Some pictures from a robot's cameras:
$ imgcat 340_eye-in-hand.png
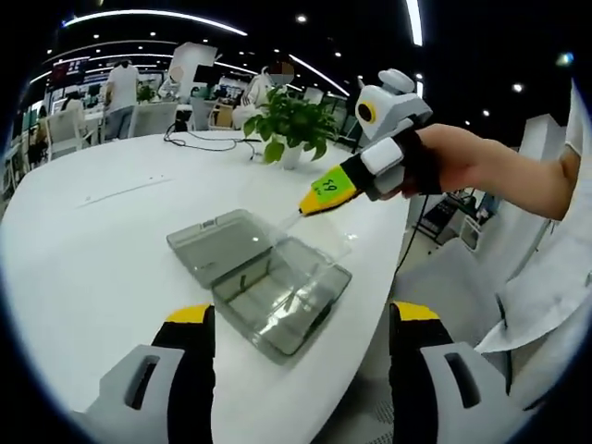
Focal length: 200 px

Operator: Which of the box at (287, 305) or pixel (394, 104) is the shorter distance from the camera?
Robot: pixel (394, 104)
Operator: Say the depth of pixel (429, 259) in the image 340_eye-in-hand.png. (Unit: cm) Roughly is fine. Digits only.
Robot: 32
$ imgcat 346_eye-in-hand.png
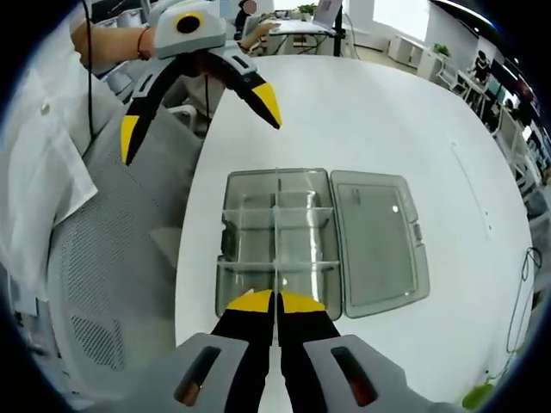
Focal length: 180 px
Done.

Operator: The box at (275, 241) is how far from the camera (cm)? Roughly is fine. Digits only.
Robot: 21
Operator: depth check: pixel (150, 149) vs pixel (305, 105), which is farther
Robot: pixel (305, 105)
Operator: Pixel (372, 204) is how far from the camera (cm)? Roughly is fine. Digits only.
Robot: 20
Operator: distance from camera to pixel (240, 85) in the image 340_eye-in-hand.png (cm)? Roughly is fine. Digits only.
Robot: 400
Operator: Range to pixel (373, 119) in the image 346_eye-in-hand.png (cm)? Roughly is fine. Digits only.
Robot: 30
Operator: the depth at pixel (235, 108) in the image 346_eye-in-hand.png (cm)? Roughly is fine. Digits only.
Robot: 34
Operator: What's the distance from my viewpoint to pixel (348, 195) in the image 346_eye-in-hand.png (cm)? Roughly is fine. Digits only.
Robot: 20
